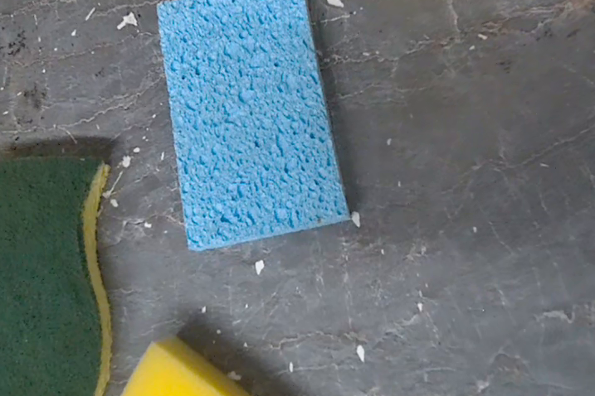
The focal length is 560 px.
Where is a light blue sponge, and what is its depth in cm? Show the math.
Pixel: (252, 134)
Endpoints: (174, 125), (323, 95)
Span in the image = √((323 - 174)² + (125 - 95)²) = 152 px
Physical span ≈ 7.4 cm
Depth = focal length × physical span / span in the image = 560 × 7.4 / 152 = 27.3 cm
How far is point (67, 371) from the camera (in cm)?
24.7
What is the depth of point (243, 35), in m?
0.277
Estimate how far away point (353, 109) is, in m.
0.276
